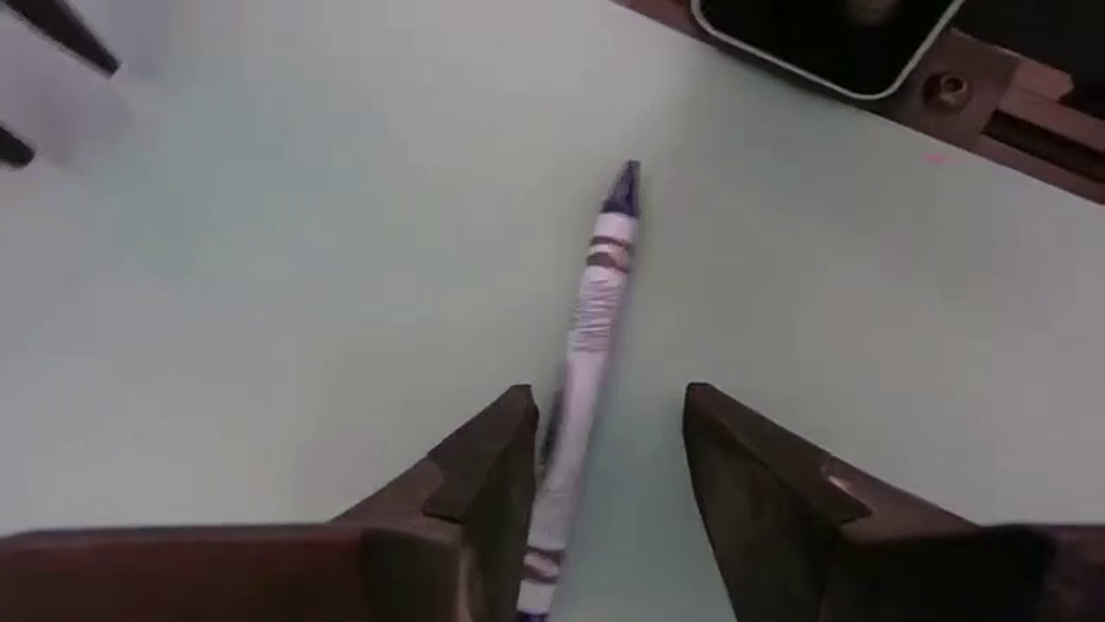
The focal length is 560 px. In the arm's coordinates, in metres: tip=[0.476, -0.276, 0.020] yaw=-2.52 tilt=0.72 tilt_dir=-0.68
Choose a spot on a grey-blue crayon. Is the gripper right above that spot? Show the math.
Grey-blue crayon: at (587, 294)
Where the gripper would land: (609, 413)
Gap right in the picture ~ -0.003 m
Gap up in the picture ~ 0.023 m
Picture right, in the arm's axes = (cos(yaw), sin(yaw)) = (cos(-2.52), sin(-2.52)) = (-0.813, -0.582)
Picture up, in the arm's axes = (-sin(yaw), cos(yaw)) = (0.582, -0.813)
Move = gap right * picture right + gap up * picture up = -0.003 * (-0.813, -0.582) + 0.023 * (0.582, -0.813) = (0.016, -0.017) m
Target = tip + move = (0.476, -0.276) + (0.016, -0.017) = (0.492, -0.293) m
Distance to move = sqrt(0.016**2 + (-0.017)**2) = 0.023 m
Lined up (within 0.02 m)? 0.023 >= 0.02, so no
